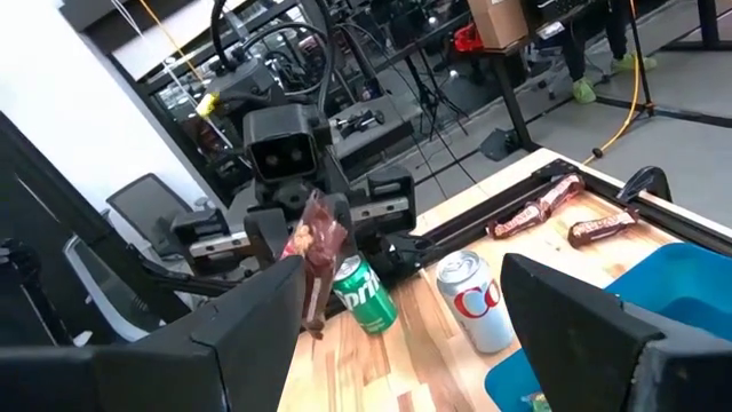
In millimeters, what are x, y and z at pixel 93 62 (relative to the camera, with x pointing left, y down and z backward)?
(2290, -1173, -3005)

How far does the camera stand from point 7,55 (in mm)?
2756

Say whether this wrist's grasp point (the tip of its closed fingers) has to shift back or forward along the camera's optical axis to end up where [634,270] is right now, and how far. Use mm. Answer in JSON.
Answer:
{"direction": "forward", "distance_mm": 268}

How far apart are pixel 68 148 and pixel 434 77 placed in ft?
10.423

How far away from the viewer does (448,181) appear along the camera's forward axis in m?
2.787

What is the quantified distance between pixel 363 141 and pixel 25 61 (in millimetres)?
3283

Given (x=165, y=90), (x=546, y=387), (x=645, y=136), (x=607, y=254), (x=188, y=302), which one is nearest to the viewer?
(x=546, y=387)

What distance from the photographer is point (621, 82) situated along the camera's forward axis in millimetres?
2691

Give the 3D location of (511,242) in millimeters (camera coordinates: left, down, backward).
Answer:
(-227, 59, -607)

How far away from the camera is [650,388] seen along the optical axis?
2.23 inches

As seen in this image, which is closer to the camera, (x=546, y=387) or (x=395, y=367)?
(x=546, y=387)

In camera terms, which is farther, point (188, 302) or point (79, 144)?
point (79, 144)

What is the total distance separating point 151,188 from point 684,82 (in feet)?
13.141

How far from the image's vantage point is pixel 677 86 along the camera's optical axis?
2335 mm

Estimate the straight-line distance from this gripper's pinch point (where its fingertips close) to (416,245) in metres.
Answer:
0.595

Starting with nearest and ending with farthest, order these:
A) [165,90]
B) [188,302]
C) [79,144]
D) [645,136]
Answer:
[188,302]
[645,136]
[79,144]
[165,90]

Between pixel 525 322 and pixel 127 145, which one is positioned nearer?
pixel 525 322

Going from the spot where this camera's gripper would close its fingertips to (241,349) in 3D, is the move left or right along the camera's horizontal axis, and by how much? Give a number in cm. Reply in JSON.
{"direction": "left", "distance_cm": 3.4}

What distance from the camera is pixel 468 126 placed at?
350.6 centimetres

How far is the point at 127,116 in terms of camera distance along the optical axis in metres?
3.134

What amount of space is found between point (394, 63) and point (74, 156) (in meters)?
2.793

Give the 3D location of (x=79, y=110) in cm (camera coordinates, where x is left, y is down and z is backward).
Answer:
(238.3, -77.4, -298.0)

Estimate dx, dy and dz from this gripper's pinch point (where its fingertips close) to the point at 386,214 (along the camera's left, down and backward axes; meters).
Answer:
(0.000, -0.011, -0.207)

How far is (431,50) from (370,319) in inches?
131.35

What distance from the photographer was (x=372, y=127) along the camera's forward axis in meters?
1.090

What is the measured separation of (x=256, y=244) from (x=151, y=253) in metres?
3.259

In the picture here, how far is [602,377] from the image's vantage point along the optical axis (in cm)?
6.7
